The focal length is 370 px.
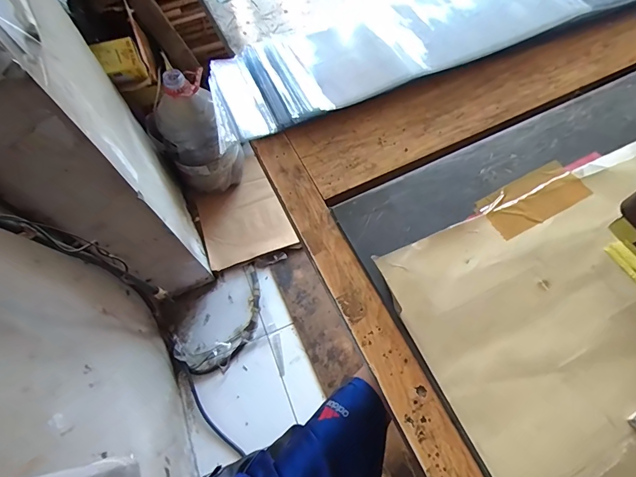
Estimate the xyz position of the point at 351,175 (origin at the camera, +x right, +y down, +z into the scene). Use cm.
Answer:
(3.4, -6.3, 36.9)

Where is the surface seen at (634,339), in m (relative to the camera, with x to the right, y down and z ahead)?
(0.242, 0.077, 0.275)

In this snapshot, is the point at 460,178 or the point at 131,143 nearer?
the point at 460,178

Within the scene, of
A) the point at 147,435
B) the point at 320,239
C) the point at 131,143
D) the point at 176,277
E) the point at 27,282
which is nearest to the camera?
the point at 320,239

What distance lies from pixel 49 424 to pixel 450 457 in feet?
2.038

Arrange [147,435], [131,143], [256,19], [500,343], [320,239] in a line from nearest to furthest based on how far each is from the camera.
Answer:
[500,343], [320,239], [256,19], [147,435], [131,143]

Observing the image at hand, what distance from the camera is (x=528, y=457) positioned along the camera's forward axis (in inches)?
9.77

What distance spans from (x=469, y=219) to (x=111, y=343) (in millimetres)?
844

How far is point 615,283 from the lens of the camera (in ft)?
0.968

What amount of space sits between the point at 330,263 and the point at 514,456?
0.635 ft

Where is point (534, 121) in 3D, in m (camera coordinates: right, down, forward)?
(0.227, -0.123, 0.380)

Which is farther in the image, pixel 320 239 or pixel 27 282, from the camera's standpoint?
pixel 27 282

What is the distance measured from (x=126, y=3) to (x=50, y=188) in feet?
2.167

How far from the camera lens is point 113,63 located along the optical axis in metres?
0.996

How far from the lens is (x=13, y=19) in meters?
0.558

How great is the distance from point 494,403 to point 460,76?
13.64 inches

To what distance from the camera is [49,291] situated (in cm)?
70.9

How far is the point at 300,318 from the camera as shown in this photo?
3.884 ft

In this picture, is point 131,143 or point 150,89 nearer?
point 131,143

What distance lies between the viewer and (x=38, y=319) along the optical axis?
0.654 m

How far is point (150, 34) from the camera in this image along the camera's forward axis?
3.797 ft

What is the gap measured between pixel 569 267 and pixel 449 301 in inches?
4.25

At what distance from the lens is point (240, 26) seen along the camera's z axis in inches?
19.84
